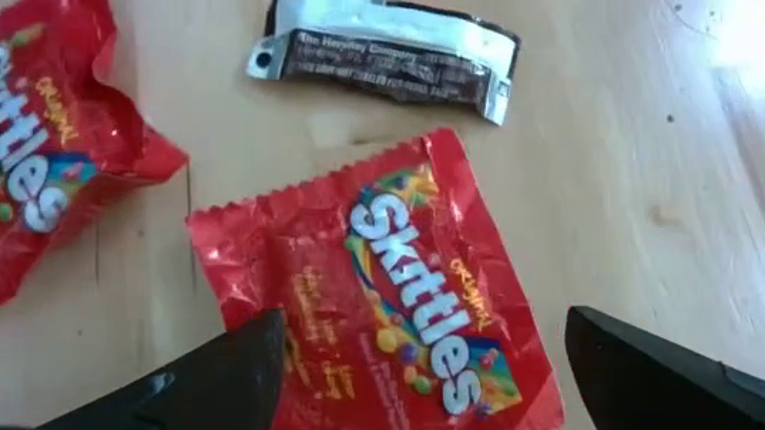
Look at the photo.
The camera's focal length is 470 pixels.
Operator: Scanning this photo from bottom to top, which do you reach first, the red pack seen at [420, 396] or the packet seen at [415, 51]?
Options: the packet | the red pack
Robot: the red pack
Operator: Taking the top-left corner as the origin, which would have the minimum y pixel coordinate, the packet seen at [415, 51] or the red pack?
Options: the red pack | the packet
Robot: the packet
